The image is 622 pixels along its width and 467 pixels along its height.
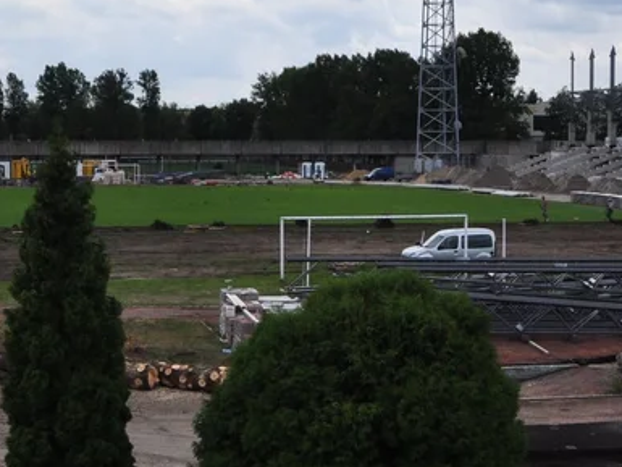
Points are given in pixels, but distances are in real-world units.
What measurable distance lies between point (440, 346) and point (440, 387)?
0.40 m

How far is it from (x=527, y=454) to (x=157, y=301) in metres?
22.3

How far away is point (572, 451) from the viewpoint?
13.1m

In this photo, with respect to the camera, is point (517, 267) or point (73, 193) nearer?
point (73, 193)

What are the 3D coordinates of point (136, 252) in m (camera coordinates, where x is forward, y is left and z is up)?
(47.58, 6.53, -0.73)

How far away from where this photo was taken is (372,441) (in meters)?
10.5

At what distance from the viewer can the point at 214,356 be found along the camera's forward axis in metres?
26.4

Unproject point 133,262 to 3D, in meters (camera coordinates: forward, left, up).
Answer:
(44.32, 6.20, -1.02)

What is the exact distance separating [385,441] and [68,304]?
9.70 feet

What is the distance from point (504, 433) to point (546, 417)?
10.8m

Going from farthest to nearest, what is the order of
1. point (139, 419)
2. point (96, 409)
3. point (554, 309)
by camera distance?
point (554, 309) → point (139, 419) → point (96, 409)

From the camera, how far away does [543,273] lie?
33.3m

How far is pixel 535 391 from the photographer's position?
23.9 m

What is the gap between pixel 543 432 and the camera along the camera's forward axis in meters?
13.8

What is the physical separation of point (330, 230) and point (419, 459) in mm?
50156

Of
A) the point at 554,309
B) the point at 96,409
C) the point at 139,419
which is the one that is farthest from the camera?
the point at 554,309

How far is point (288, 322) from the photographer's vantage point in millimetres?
11078

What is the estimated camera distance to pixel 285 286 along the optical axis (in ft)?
113

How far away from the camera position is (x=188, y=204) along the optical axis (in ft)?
260

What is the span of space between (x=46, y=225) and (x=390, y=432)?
3470 mm

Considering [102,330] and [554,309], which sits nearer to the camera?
[102,330]

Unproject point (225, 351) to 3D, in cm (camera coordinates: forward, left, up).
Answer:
(2699, 182, -248)
